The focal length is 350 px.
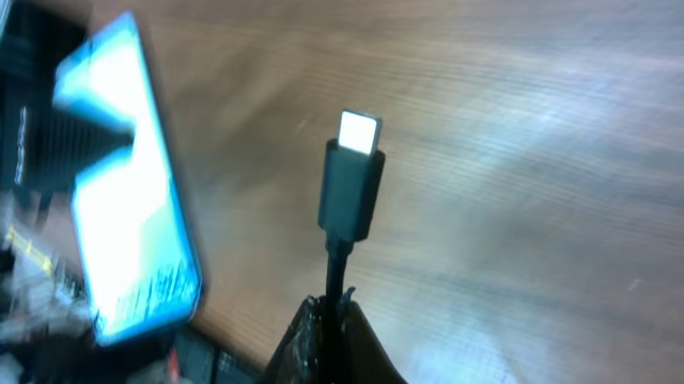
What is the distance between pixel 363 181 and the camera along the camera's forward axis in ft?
0.26

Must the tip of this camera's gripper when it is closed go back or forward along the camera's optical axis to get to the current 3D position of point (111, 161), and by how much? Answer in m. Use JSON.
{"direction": "forward", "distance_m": 0.088}

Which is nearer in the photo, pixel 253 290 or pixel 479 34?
pixel 479 34

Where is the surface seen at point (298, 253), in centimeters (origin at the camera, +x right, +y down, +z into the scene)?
(-4.2, 6.6, 36.5)

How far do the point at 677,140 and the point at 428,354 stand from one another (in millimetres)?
238

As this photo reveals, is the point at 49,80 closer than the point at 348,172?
No

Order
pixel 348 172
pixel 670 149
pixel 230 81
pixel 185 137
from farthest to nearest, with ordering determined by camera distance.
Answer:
pixel 185 137 > pixel 230 81 > pixel 670 149 > pixel 348 172

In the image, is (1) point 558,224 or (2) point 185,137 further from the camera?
(2) point 185,137

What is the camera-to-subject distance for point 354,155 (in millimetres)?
78

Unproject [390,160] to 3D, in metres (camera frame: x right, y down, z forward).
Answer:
(0.046, -0.026, 0.306)

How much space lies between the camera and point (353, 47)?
31.5 centimetres

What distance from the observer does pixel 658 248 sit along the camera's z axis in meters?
0.22

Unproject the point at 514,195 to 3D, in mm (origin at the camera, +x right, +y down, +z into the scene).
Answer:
(132, 4, 260)

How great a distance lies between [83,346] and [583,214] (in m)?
0.46

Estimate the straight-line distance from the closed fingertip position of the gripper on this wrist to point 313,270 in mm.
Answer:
267

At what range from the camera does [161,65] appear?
1.476 ft

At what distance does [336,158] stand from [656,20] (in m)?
0.26

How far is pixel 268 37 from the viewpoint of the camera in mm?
361

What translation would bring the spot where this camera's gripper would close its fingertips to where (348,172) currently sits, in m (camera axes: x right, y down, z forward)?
(0.002, -0.039, -0.015)

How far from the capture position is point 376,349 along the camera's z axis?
2.57 inches

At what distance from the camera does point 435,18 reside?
27.8 centimetres

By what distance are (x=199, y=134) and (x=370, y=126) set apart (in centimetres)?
39.6

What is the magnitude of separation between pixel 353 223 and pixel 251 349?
1.277ft

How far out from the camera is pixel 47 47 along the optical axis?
0.20 metres

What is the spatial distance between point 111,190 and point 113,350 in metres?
0.27

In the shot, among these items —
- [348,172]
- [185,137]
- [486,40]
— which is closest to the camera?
[348,172]

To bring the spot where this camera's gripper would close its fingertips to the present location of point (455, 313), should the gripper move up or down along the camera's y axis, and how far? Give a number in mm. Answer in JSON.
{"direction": "down", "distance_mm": 68}
